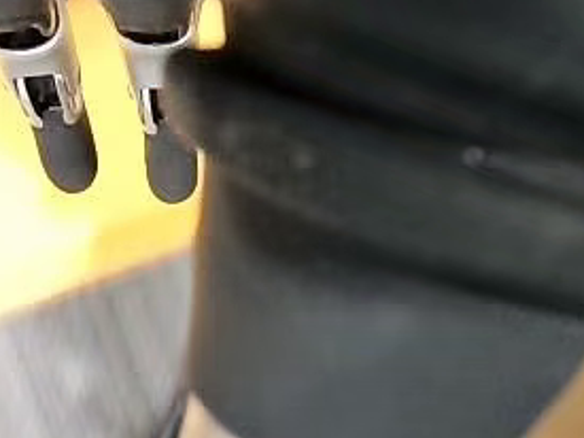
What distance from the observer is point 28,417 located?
21.55 inches

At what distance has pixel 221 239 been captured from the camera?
0.080 meters

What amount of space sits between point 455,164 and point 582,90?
1.1 cm

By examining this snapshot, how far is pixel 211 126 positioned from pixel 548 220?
3.5 centimetres

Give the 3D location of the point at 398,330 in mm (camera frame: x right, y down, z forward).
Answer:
(12, 13, 73)

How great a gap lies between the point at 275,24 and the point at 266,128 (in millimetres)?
10

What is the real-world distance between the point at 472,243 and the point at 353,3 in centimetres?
2.5

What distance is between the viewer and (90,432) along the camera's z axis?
1.821 ft

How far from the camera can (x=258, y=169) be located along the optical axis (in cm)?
6.9

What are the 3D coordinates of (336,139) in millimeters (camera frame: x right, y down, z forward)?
(4, -7, 63)

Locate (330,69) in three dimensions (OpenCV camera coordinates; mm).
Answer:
(3, -14, 64)

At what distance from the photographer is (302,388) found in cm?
8.8

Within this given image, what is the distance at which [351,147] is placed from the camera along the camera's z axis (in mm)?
63

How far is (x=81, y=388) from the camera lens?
56.0 cm

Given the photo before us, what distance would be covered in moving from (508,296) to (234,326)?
3.7 cm

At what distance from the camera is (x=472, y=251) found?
0.205 feet

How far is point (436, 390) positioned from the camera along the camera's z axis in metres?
0.079
